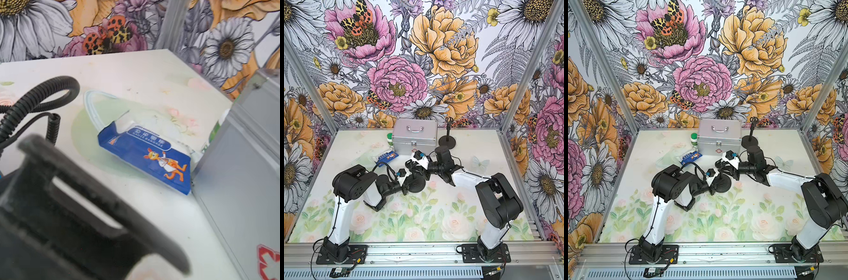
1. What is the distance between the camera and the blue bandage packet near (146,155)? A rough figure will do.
approximately 322 mm
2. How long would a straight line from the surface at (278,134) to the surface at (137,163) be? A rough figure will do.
approximately 152 mm
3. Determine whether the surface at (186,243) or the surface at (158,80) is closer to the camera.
the surface at (186,243)
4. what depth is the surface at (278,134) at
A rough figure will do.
approximately 219 mm
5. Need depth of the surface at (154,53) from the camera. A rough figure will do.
approximately 653 mm
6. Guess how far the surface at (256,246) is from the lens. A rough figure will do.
approximately 241 mm
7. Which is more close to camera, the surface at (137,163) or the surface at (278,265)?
the surface at (278,265)
